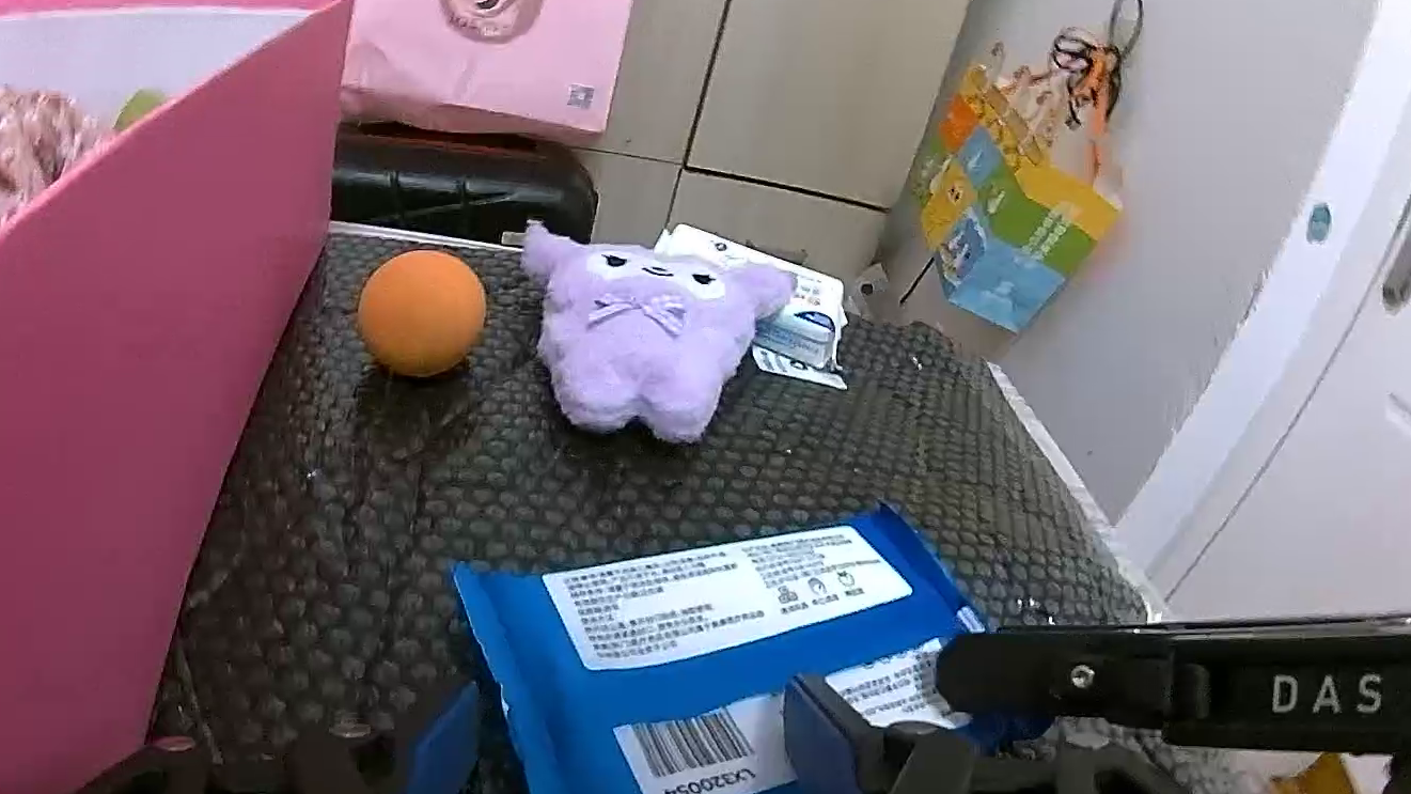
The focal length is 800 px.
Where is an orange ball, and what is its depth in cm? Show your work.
Position in the image: (423, 311)
Edge pixels: (415, 377), (427, 249)
Apparent size = √((427 - 415)² + (377 - 249)²) = 129 px
True size ≈ 4.1 cm
Depth = focal length × true size / apparent size = 800 × 4.1 / 129 = 25.4 cm
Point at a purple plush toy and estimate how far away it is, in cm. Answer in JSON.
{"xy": [637, 340], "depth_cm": 24.2}
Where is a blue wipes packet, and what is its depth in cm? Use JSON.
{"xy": [677, 638], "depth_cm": 17.5}
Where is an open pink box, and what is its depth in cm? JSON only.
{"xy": [79, 380], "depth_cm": 9.6}
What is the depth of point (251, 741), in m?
0.147
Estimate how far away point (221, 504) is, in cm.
19.3
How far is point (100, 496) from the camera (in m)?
0.111
